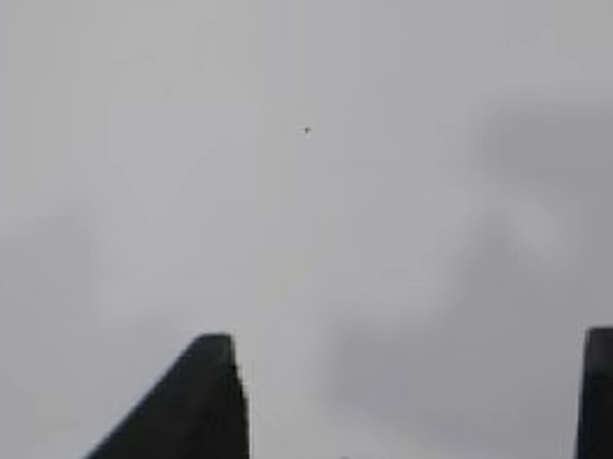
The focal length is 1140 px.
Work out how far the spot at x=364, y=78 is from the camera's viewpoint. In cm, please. Roughly 42.9 cm from the viewpoint.
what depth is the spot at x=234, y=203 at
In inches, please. Close to 15.9 in.
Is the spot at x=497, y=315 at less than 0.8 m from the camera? Yep.
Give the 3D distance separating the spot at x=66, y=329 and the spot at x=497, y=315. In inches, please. Somewhere around 5.5 in.
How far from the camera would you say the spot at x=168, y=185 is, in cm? Roughly 41.2 cm from the viewpoint.
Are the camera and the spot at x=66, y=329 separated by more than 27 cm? Yep.
